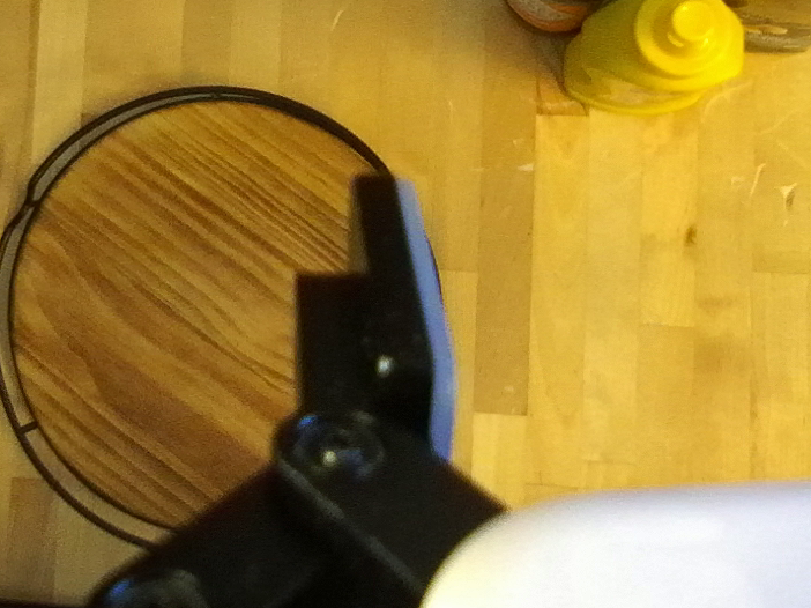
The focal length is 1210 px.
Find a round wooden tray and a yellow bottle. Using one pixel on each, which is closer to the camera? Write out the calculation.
Round wooden tray: pixel (186, 207), depth ~ 65.4 cm
Yellow bottle: pixel (656, 46), depth ~ 51.7 cm
Comparison: 51.7 < 65.4
Closer to the camera: yellow bottle
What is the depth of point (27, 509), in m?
0.679
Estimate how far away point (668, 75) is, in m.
0.521
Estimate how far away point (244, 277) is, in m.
0.647
